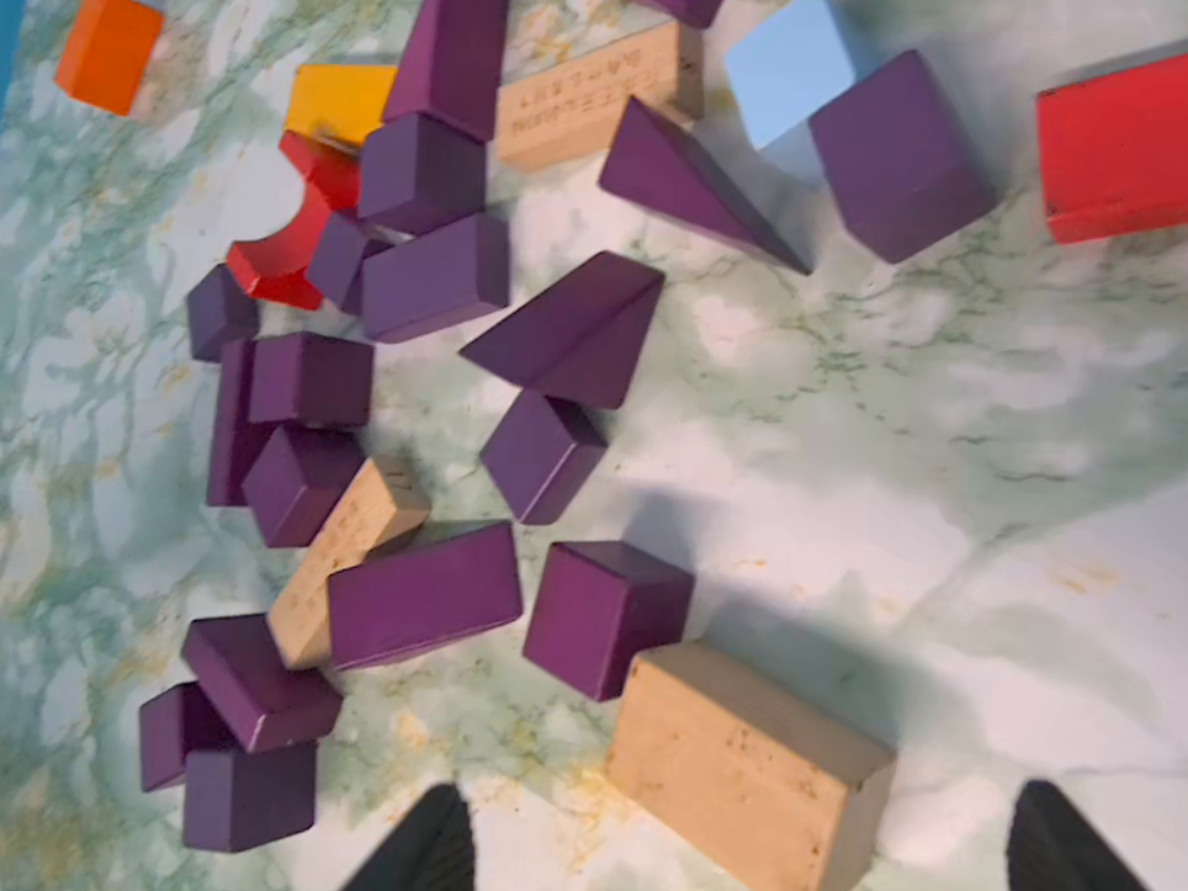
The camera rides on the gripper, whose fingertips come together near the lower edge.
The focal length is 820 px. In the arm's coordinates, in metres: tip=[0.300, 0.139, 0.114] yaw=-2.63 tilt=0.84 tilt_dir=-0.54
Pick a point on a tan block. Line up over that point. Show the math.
Tan block: at (749, 777)
Spot straight below the gripper: (954, 706)
Offset right in the picture ~ -0.036 m
Offset up in the picture ~ -0.013 m
Picture right, in the arm's axes = (cos(yaw), sin(yaw)) = (cos(-2.63), sin(-2.63)) = (-0.872, -0.490)
Picture up, in the arm's axes = (-sin(yaw), cos(yaw)) = (0.490, -0.872)
Move = offset right * picture right + offset up * picture up = -0.036 * (-0.872, -0.490) + (-0.013) * (0.490, -0.872) = (0.025, 0.029) m
Target = tip + move = (0.300, 0.139) + (0.025, 0.029) = (0.325, 0.168) m
Distance to move = sqrt(0.025**2 + 0.029**2) = 0.038 m
Lined up before the move (within 0.02 m)? 0.038 >= 0.02, so no
